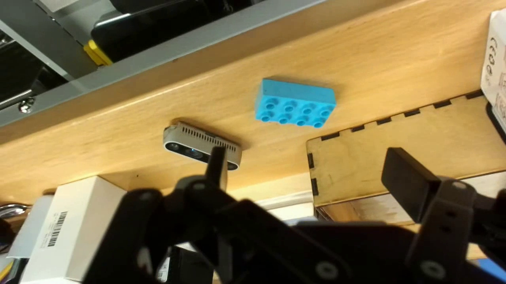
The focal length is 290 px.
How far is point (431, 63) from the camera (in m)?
0.235
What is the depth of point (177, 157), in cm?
34.3
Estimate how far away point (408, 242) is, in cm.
8.6
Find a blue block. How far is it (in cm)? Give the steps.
Pixel: (297, 103)
Edge pixels: (292, 124), (298, 83)
Apparent size = √((298 − 292)² + (124 − 83)²) = 41 px
Real size ≈ 3.6 cm
Depth = focal length × real size ÷ apparent size = 290 × 3.6 ÷ 41 = 25.5 cm
